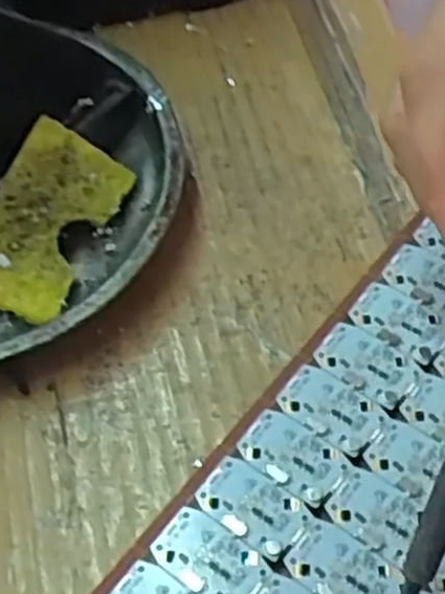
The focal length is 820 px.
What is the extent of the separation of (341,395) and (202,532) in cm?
5.5

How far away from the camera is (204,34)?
0.335m

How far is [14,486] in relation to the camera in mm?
231

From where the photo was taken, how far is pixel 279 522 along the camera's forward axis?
21.3 cm

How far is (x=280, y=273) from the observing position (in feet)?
0.874

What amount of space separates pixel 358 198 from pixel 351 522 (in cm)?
11.7

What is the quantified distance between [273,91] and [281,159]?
3.5 cm

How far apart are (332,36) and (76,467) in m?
0.197

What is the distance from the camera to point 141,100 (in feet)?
0.955

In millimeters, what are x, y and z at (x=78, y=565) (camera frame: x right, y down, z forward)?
(-38, 71, 217)

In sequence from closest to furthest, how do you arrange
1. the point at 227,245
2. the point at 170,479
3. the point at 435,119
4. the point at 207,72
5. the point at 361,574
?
the point at 435,119 → the point at 361,574 → the point at 170,479 → the point at 227,245 → the point at 207,72

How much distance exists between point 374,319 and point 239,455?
0.059 metres

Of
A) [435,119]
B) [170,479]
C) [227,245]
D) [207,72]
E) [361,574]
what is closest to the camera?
[435,119]

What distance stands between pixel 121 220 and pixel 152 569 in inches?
4.63

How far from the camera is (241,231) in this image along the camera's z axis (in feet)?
0.912

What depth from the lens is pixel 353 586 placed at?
0.663 feet

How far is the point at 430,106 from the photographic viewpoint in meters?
0.171

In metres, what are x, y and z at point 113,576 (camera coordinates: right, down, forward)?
(-0.028, 0.072, 0.209)

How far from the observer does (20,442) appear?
238 millimetres

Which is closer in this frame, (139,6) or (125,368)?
(125,368)

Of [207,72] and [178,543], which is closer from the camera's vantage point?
[178,543]

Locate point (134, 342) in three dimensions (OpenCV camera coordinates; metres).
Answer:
(-0.027, 0.014, 0.257)

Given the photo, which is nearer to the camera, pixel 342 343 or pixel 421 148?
pixel 421 148
